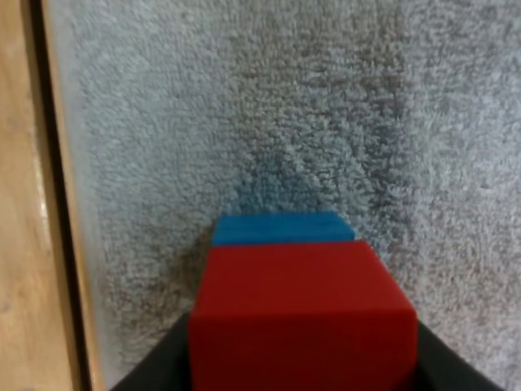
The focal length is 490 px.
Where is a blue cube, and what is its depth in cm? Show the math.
Pixel: (282, 228)
Opposite edges: (214, 230), (349, 225)
Size in the image = √((349 - 214)² + (230 - 225)²) = 135 px
Actual size ≈ 3.8 cm
Depth = focal length × actual size / size in the image = 490 × 3.8 / 135 = 13.8 cm
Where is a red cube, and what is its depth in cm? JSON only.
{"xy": [303, 314], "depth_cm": 8.3}
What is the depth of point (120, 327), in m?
0.175
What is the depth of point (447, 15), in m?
0.167
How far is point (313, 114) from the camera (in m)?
0.168
